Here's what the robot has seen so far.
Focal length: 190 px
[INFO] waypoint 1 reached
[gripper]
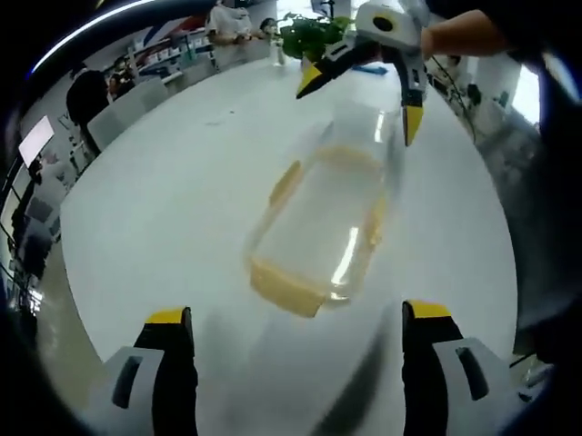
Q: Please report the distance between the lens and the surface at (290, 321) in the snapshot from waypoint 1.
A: About 0.140 m.
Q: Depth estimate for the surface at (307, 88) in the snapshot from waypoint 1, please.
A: About 0.208 m.
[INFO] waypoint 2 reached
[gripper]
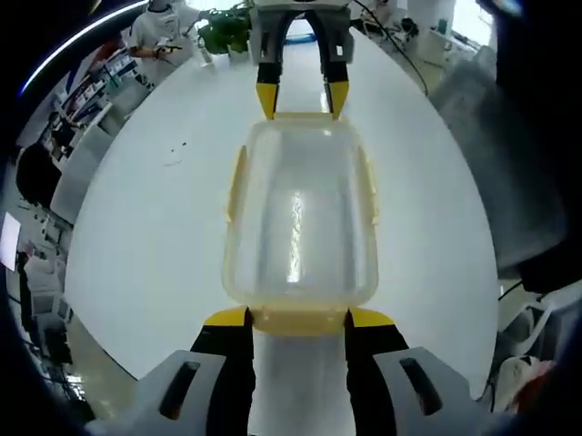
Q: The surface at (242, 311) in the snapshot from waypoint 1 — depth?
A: About 0.145 m.
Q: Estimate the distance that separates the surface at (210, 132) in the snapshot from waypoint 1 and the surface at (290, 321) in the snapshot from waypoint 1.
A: About 0.359 m.
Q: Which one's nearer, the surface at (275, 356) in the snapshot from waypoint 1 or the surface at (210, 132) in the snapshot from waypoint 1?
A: The surface at (275, 356) in the snapshot from waypoint 1.
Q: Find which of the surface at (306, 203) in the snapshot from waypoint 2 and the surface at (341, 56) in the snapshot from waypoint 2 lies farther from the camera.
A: The surface at (306, 203) in the snapshot from waypoint 2.
